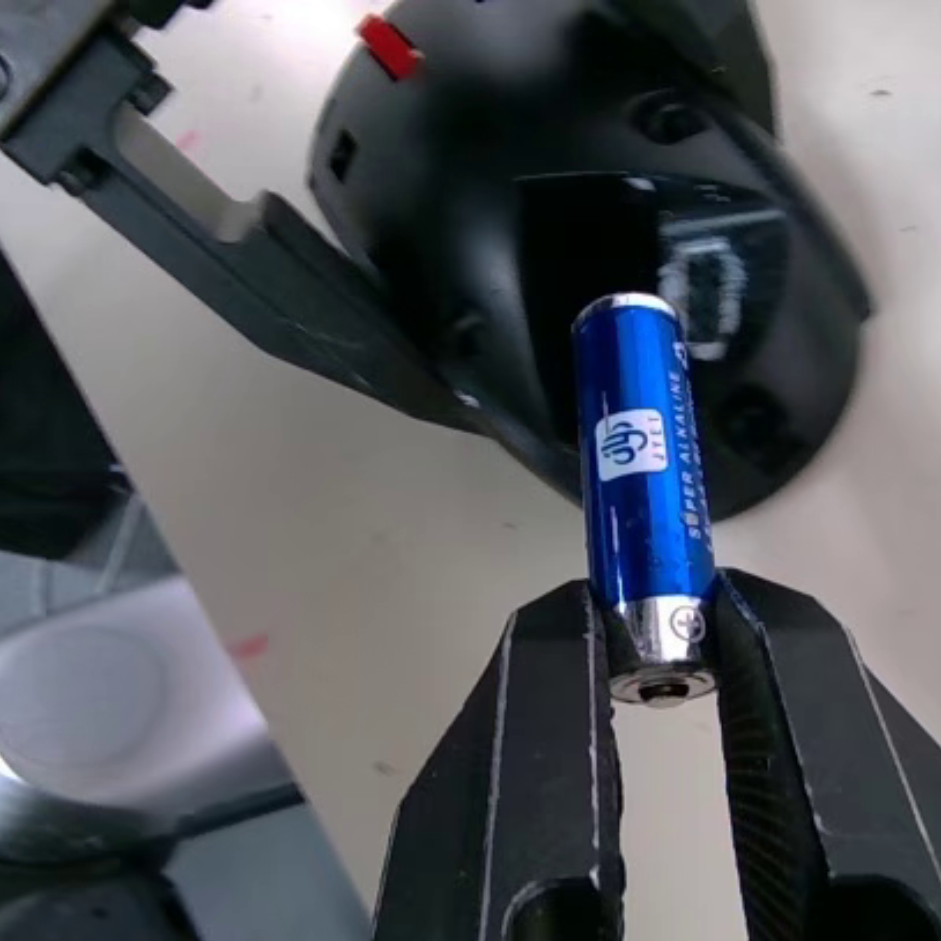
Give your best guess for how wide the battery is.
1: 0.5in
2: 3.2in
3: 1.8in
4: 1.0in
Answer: 1
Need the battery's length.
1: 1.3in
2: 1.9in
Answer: 2
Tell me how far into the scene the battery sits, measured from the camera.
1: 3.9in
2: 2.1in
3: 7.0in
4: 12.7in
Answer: 1
